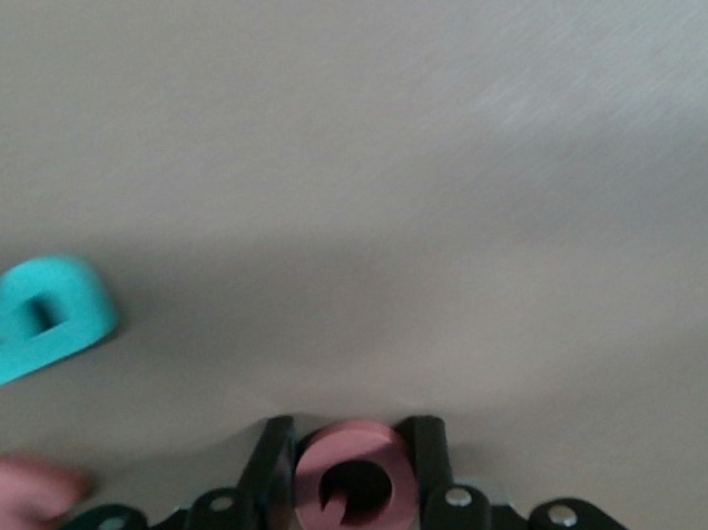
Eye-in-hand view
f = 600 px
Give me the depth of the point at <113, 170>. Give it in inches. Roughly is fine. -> About 6 in
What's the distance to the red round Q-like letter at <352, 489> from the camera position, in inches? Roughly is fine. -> About 6 in
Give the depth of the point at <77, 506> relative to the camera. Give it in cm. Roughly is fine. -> About 16 cm
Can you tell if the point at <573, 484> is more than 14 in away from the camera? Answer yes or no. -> No
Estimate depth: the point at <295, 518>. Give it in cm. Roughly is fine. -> About 16 cm
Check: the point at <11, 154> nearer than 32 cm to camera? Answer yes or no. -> Yes
